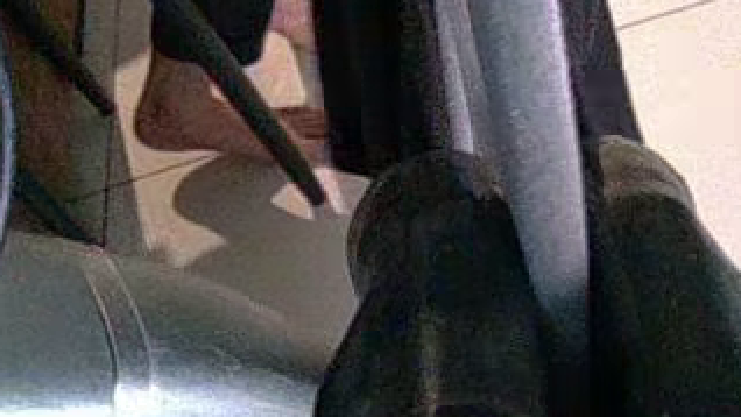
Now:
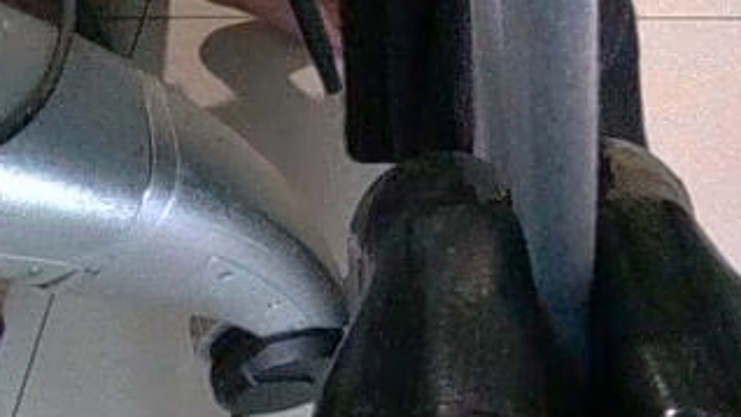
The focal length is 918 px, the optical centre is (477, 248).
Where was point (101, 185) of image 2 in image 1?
[56, 403]
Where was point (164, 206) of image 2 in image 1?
[144, 399]
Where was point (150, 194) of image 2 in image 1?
[121, 392]
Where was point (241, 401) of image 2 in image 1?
out of view
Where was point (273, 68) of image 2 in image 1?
[253, 198]
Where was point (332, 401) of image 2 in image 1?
on the gripper
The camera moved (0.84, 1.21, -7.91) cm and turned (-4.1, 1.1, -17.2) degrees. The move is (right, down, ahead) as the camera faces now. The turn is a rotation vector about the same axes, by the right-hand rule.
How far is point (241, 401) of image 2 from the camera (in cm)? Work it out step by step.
In image 1: out of view, so can't triangulate
Depth ≈ 49.1 cm
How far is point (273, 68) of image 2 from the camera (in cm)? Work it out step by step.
In image 1: (253, 198)
Lens distortion: small
Without the rotation = (253, 198) rotated by (4.1, -1.1, 17.2) degrees = (267, 65)
Shift in x = 267 - 273 = -6 px, too small to triangulate
Depth ≈ 113.4 cm
